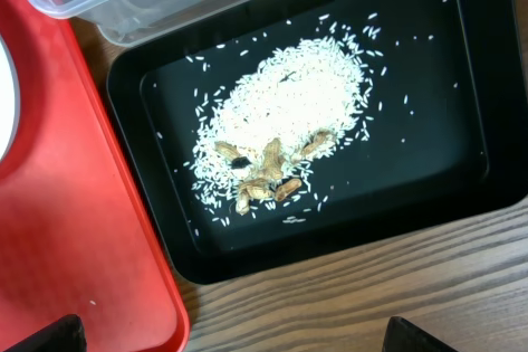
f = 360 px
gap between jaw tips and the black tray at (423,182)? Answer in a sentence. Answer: I'd put it at 25.2 cm.
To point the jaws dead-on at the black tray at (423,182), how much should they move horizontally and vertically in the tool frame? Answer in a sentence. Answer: It's 15.1 cm to the right and 3.6 cm down.
